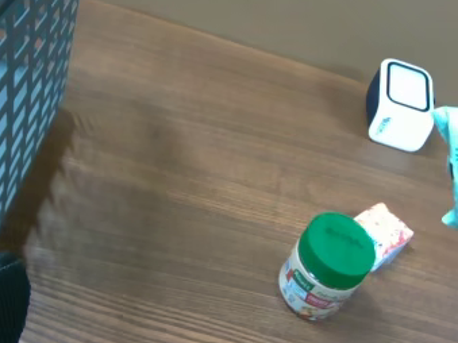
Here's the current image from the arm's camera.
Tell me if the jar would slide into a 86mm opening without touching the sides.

yes

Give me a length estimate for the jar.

100mm

